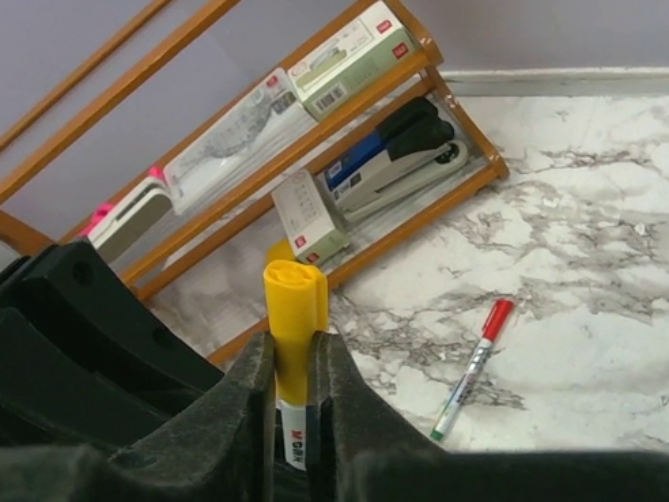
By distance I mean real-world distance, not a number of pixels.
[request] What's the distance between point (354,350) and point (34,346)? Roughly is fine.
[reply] 466 millimetres
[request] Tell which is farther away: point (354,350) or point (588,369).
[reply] Point (354,350)
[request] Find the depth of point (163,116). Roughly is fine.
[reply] 833 millimetres
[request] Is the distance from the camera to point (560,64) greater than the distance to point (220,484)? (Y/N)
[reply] Y
